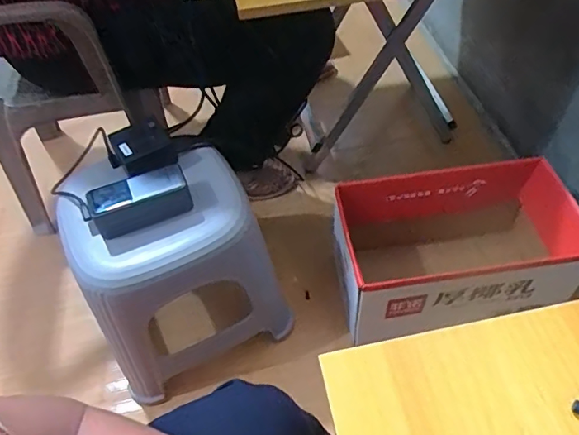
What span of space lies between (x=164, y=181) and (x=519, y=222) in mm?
682

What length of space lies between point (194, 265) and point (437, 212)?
468mm

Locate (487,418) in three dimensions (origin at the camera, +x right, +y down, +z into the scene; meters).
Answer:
(0.124, 0.125, 0.301)

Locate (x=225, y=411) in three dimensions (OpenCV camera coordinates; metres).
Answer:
(-0.049, 0.148, 0.374)

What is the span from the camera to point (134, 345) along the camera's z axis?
0.698m

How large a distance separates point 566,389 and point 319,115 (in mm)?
1101

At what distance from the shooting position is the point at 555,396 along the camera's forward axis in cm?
30.4

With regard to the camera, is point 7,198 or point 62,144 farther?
point 62,144

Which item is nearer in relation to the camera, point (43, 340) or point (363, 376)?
point (363, 376)

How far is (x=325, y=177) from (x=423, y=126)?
27.4 cm

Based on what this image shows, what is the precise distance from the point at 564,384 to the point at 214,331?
53.3 cm

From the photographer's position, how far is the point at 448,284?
0.701m

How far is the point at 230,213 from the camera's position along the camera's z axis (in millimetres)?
667

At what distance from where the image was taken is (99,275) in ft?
2.057

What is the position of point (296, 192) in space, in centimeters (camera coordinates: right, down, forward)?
(1.7, -5.5, 107.6)

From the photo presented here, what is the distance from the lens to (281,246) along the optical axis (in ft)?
3.151

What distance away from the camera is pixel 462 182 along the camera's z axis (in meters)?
0.833

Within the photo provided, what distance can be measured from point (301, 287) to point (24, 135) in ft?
1.810

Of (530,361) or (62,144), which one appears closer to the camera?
(530,361)

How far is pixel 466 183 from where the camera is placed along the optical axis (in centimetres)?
83.4

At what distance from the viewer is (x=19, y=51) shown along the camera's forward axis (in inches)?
28.41

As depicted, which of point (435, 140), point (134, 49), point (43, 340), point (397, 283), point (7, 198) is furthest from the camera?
point (435, 140)

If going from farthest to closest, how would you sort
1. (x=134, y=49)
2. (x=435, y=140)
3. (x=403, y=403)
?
(x=435, y=140)
(x=134, y=49)
(x=403, y=403)
